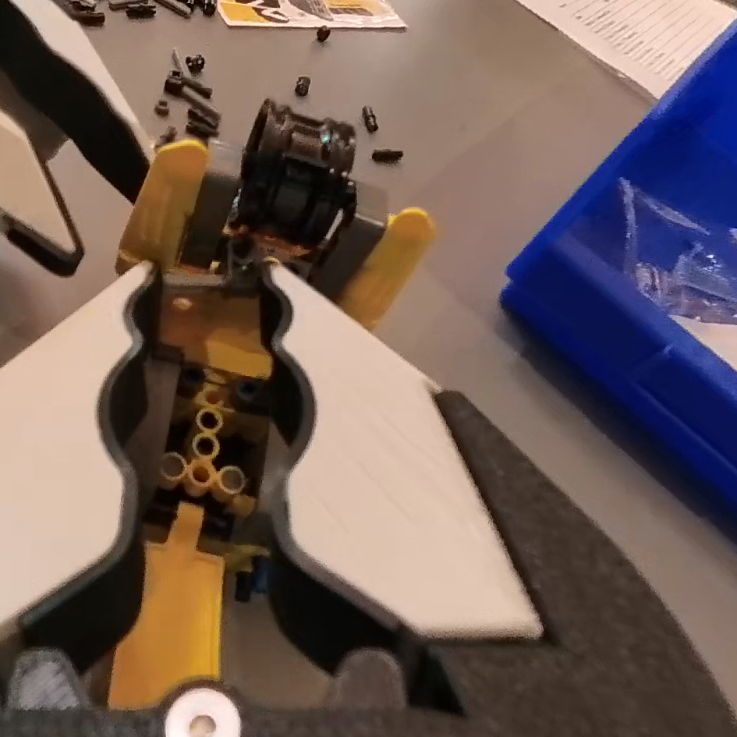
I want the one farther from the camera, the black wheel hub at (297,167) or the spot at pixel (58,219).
black wheel hub at (297,167)
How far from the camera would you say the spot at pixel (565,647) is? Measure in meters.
0.07
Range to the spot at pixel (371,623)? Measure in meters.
0.07
